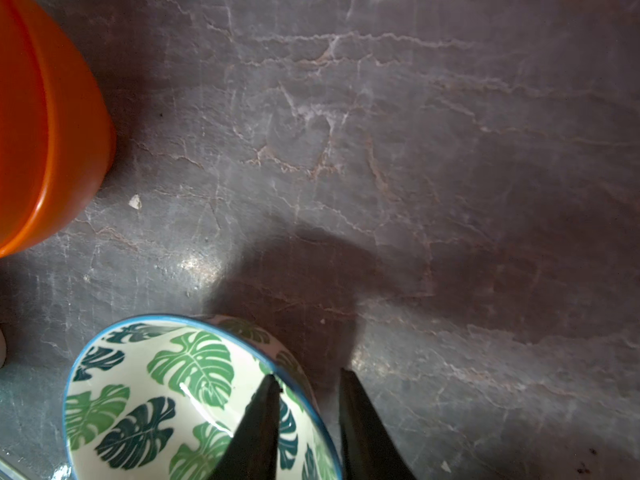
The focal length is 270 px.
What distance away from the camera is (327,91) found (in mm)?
128

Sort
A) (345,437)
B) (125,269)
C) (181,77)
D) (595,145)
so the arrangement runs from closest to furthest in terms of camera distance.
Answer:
(345,437) → (595,145) → (181,77) → (125,269)

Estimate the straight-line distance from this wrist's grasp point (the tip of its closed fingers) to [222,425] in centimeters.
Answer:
8.4

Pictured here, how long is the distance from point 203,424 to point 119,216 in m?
0.123

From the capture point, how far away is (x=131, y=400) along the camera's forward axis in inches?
4.99

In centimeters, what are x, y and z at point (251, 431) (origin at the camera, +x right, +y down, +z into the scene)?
(-1.8, 4.5, 6.8)

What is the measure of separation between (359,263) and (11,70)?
14.6cm

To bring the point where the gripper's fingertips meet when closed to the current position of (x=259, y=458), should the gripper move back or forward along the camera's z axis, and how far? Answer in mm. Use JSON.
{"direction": "back", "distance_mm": 33}

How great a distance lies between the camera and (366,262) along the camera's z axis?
0.447 feet

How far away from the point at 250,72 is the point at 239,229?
7.5 centimetres

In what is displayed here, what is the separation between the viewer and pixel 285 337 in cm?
14.9

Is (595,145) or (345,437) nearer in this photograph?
(345,437)

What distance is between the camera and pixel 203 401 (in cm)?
14.4

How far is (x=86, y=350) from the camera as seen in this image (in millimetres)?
108

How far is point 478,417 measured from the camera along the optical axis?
0.454 feet

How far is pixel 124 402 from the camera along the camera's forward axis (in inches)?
4.89

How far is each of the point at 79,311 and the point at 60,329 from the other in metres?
0.024

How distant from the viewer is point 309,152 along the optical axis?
0.437 ft

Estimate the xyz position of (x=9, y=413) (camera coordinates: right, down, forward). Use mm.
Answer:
(-244, 127, 200)

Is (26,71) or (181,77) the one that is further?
(181,77)

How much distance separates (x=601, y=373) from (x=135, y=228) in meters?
0.245

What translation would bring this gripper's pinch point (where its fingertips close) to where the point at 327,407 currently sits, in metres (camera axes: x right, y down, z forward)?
(0.009, 0.037, 0.055)

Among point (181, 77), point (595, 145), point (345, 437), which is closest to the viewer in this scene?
point (345, 437)

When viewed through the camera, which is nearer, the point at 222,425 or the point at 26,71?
the point at 26,71

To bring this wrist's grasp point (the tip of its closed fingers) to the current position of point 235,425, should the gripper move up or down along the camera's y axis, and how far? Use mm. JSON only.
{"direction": "down", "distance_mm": 45}

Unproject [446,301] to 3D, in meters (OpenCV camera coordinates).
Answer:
(0.060, 0.027, 0.133)

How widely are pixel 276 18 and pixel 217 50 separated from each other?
3.3 centimetres
